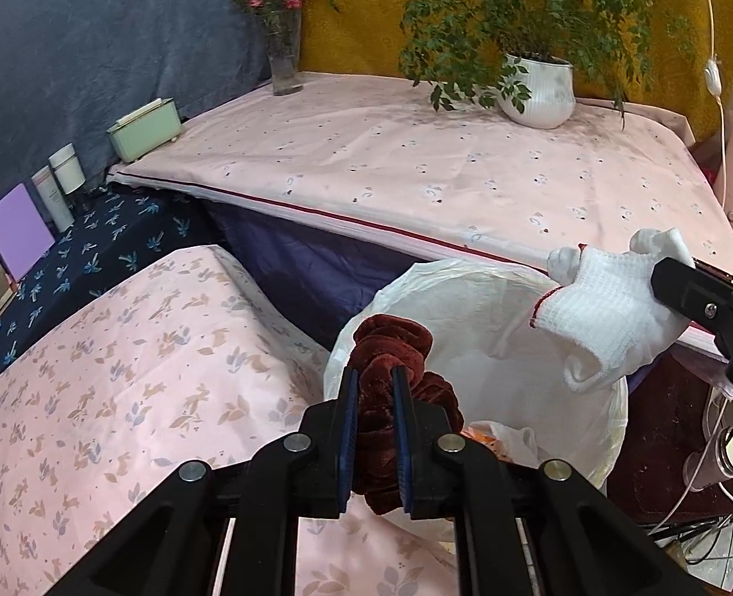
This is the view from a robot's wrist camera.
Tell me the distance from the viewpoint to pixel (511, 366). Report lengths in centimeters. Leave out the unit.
38.8
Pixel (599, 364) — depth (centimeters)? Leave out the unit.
11.5
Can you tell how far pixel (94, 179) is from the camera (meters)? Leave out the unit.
0.733
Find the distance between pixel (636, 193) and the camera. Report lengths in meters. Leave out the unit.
0.378
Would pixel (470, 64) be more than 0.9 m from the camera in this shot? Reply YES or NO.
NO
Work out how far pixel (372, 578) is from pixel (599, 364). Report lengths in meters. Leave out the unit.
0.188
